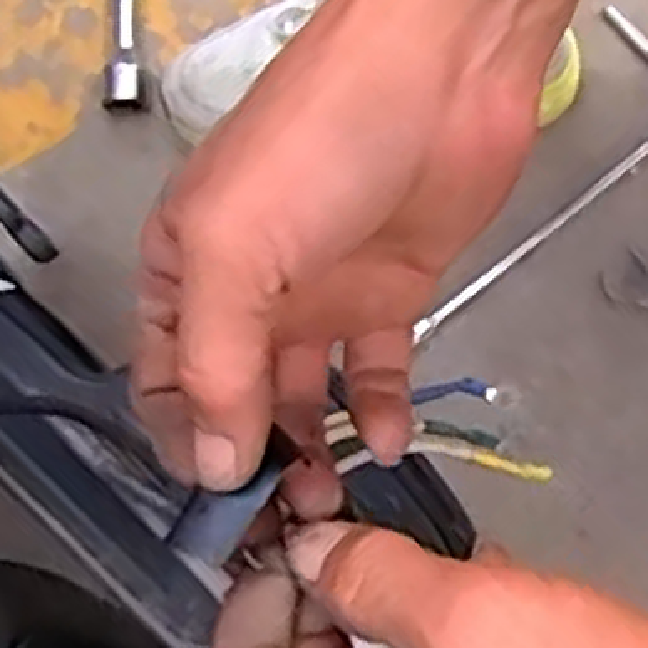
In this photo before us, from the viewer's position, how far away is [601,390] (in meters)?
0.770

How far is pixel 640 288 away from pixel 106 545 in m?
0.438

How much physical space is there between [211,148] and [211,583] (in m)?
0.220

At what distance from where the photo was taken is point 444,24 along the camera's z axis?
0.270 meters

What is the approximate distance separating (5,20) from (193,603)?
544 mm

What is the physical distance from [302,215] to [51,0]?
0.660m

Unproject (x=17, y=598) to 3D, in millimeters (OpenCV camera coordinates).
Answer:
(-130, 116, 555)

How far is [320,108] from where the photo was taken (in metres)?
0.263

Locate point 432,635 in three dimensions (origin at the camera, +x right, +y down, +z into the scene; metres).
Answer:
(0.023, 0.064, 0.256)

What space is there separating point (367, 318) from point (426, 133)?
0.080 m

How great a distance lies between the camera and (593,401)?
2.524ft

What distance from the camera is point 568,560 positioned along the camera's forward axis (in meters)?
0.752

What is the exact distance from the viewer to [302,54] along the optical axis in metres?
0.276

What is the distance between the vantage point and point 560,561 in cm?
75.4

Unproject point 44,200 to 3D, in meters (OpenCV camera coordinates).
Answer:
(-0.183, -0.084, 0.814)

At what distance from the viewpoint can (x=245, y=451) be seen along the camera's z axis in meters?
0.285

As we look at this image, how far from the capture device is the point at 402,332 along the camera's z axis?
0.338 meters
